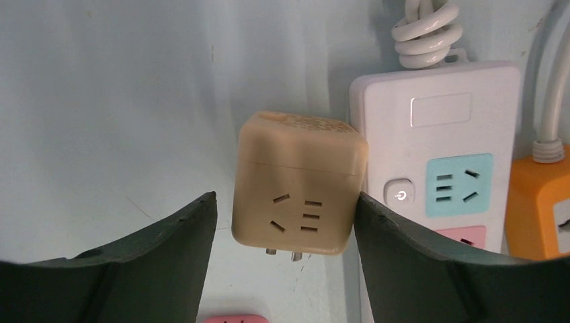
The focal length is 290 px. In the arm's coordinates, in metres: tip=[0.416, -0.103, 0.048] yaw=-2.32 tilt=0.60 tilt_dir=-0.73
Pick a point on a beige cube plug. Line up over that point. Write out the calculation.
Beige cube plug: pixel (302, 153)
Spot straight below the gripper: (284, 198)
Gap right in the picture: about 0.009 m
Gap up in the picture: about 0.029 m
Picture right, in the arm's axes = (cos(yaw), sin(yaw)) = (cos(-2.32), sin(-2.32)) = (-0.681, -0.732)
Picture up, in the arm's axes = (-sin(yaw), cos(yaw)) = (0.732, -0.681)
Move = gap right * picture right + gap up * picture up = 0.009 * (-0.681, -0.732) + 0.029 * (0.732, -0.681) = (0.015, -0.026) m
Goal = tip + move = (0.416, -0.103) + (0.015, -0.026) = (0.431, -0.129) m
Distance to move = sqrt(0.015^2 + (-0.026)^2) = 0.030 m
Lined up before moving (within 0.02 m)? 0.030 >= 0.02, so no
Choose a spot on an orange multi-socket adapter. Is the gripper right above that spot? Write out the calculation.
Orange multi-socket adapter: pixel (537, 220)
Spot straight below the gripper: (284, 198)
Gap right in the picture: about 0.141 m
Gap up in the picture: about -0.016 m
Picture right, in the arm's axes = (cos(yaw), sin(yaw)) = (cos(-2.32), sin(-2.32)) = (-0.681, -0.732)
Picture up, in the arm's axes = (-sin(yaw), cos(yaw)) = (0.732, -0.681)
Move = gap right * picture right + gap up * picture up = 0.141 * (-0.681, -0.732) + (-0.016) * (0.732, -0.681) = (-0.108, -0.092) m
Goal = tip + move = (0.416, -0.103) + (-0.108, -0.092) = (0.308, -0.195) m
Distance to move = sqrt((-0.108)^2 + (-0.092)^2) = 0.142 m
Lined up (within 0.02 m)? 0.142 >= 0.02, so no
